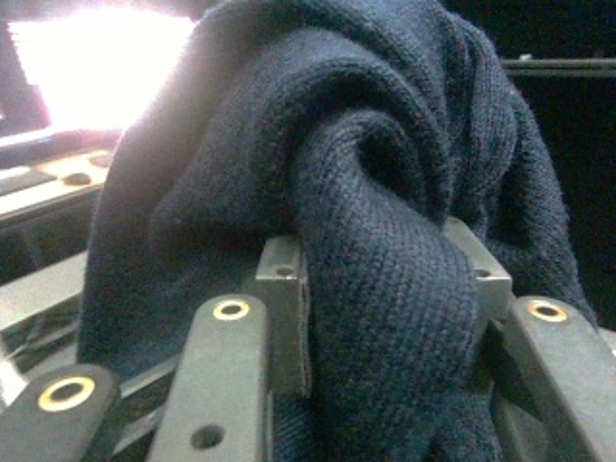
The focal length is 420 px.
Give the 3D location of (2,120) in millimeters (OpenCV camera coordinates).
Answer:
(-1043, -379, 1466)

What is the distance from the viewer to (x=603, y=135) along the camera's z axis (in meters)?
1.080

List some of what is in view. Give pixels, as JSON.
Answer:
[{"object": "knit", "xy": [380, 260]}]

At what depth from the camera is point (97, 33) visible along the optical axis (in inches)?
59.73

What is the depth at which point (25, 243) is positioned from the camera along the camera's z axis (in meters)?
1.538

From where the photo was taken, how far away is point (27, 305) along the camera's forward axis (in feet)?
4.844

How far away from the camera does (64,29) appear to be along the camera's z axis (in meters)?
1.469

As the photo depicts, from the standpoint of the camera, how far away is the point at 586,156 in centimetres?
111.8

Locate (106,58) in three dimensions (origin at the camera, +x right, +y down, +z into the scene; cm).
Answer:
(-73.8, -63.4, 156.0)

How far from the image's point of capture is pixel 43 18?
4.683ft

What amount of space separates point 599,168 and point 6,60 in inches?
73.76

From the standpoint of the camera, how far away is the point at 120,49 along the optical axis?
1.570m
